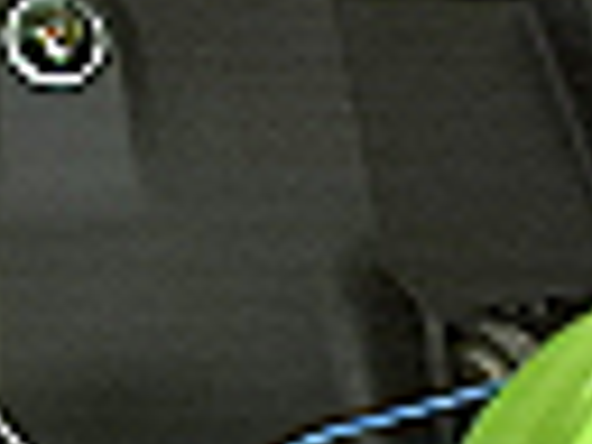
Length of the straight line joining the spot at pixel 69,319 and the spot at pixel 282,356 in cm? Tell me briefly. -> Straight-line distance, the spot at pixel 69,319 to the spot at pixel 282,356: 11.2cm.
What is the distance between the camera and the spot at pixel 282,356 in cm? Tell me briefly. -> From the viewpoint of this photo, the spot at pixel 282,356 is 44.2cm away.
What's the distance from my viewpoint to the spot at pixel 208,97 in cm? Tell me briefly. -> From the lens, the spot at pixel 208,97 is about 48.0cm away.
Find the depth of the spot at pixel 69,319. (in cm) Tell me briefly. -> The camera sees the spot at pixel 69,319 at a depth of 42.4cm.
what is distance between the spot at pixel 41,198 and the spot at pixel 337,393
(in cm) Tell me briefly. -> The Euclidean distance from the spot at pixel 41,198 to the spot at pixel 337,393 measures 18.6cm.
how far the spot at pixel 208,97 from the spot at pixel 383,346
(in cm) Tell me briefly. -> The 3D distance between the spot at pixel 208,97 and the spot at pixel 383,346 comes to 17.2cm.
How far away from the viewer does the spot at pixel 337,393 sit in cm? Tell me briefly. -> The spot at pixel 337,393 is at a depth of 44.1cm.
